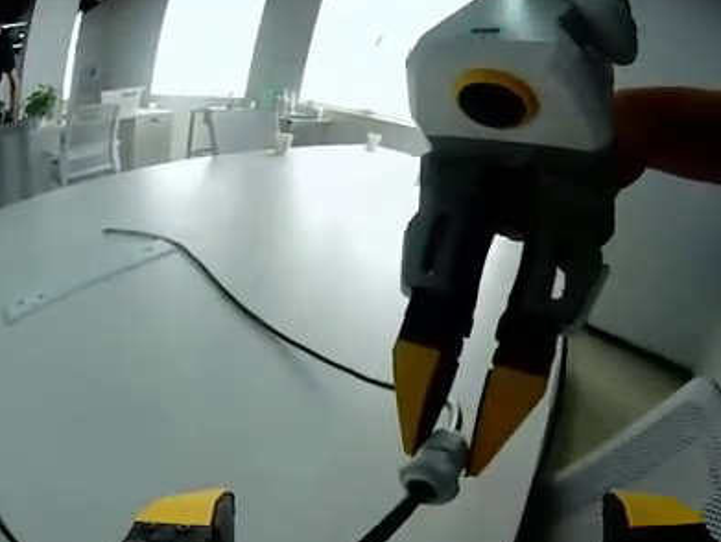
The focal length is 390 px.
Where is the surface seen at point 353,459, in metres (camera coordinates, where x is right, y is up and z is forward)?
(-0.009, -0.150, 0.287)

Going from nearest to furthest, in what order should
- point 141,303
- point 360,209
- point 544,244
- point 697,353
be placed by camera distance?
point 544,244
point 141,303
point 360,209
point 697,353

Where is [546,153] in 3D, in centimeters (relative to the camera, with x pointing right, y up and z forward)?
(6.7, 4.6, 13.0)

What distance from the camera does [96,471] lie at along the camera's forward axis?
0.224 m

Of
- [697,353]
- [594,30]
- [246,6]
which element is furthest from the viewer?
[246,6]

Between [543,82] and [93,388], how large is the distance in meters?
0.404

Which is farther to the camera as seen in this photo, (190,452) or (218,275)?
(218,275)

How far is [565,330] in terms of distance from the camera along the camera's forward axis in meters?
0.132

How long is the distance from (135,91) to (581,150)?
12.800 feet

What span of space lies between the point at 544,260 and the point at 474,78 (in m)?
0.074

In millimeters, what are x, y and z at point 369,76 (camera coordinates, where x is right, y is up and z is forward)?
(25, 1497, 2740)

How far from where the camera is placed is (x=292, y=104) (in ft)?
9.858

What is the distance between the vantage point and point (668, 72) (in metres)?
1.578

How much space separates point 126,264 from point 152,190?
42.0 cm

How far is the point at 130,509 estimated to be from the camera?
0.205 meters

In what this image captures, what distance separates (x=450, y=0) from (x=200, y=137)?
2.374 metres

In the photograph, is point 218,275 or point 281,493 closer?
point 281,493

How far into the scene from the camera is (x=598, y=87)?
0.341 ft

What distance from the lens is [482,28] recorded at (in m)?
0.101

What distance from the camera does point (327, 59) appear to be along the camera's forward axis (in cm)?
288.8

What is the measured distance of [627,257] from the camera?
1.936 metres

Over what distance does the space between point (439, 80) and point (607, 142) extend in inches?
2.50

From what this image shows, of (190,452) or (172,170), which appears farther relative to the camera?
(172,170)
